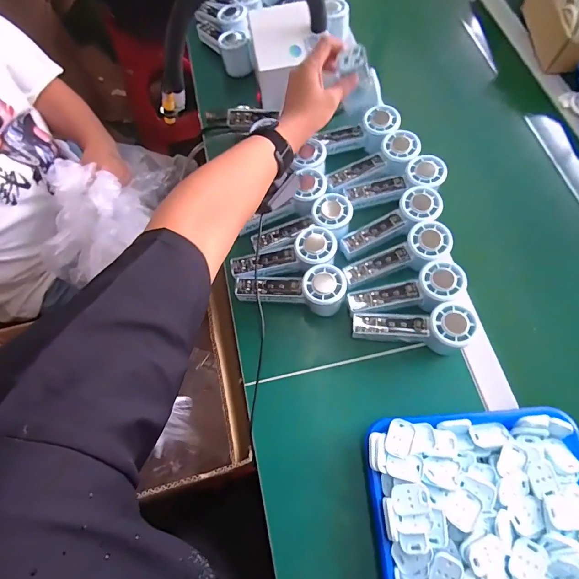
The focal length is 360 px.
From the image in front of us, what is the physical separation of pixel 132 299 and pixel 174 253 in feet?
0.229

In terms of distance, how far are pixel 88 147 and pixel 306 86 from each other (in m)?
0.421

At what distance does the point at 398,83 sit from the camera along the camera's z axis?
1483 millimetres

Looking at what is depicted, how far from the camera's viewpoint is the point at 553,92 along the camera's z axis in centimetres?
66.4

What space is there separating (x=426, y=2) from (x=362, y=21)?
0.227 m

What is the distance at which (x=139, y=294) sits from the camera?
0.234 meters

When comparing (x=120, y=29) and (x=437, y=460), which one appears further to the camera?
(x=120, y=29)

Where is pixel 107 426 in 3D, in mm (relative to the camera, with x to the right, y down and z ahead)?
(-83, 62, 166)

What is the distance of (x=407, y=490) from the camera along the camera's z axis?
0.404 metres

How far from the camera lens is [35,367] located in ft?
0.516

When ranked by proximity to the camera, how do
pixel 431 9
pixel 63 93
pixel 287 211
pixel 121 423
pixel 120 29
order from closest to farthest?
1. pixel 121 423
2. pixel 287 211
3. pixel 63 93
4. pixel 120 29
5. pixel 431 9

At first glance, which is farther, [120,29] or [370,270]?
[120,29]

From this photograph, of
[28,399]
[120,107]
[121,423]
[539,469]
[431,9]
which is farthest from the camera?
[120,107]

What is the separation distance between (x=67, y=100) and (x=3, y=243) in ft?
0.987

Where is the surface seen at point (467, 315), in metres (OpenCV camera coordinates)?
(0.222, 0.033, 0.453)

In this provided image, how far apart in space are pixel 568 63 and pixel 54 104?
938mm

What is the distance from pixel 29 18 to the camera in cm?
121.1

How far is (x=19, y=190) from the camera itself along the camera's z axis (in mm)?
588

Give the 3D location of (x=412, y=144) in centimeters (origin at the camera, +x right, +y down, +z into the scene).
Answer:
(18.8, -22.1, 55.4)

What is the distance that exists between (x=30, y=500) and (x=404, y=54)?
5.583 feet

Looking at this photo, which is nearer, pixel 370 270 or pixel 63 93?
pixel 370 270

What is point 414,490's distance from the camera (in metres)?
0.402

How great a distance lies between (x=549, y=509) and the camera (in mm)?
392
